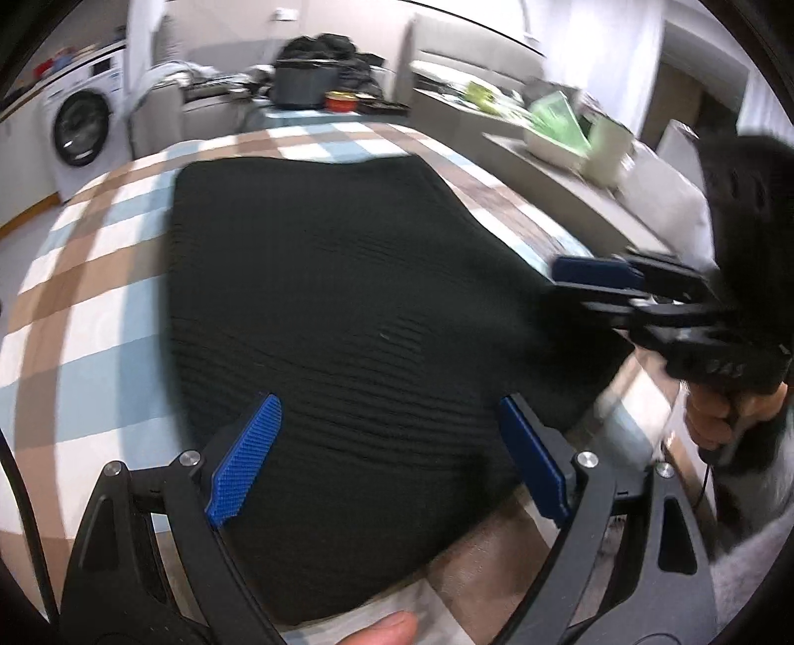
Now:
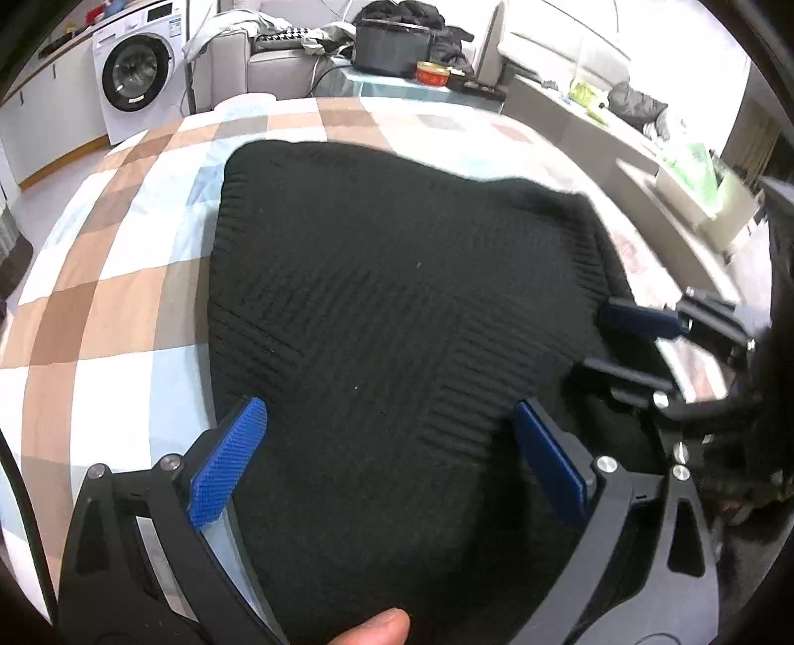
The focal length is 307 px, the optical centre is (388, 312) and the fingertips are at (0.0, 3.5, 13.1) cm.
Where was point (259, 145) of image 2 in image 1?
[203, 165]
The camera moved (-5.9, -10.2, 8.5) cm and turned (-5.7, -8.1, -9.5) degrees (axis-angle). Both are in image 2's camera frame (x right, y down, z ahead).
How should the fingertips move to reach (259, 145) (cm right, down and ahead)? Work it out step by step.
Same point in image 1: (203, 165)
Lens distortion: too large to triangulate
Depth ≈ 19.3 cm
Right of the camera ≈ -9.8 cm
Down from the camera ≈ -12.7 cm
Offset = (right, down, depth) - fingertips = (-9.8, -12.7, 19.3) - (0.0, 3.5, 13.1) = (-9.8, -16.2, 6.2) cm
Would the fingertips close on that exact spot? no
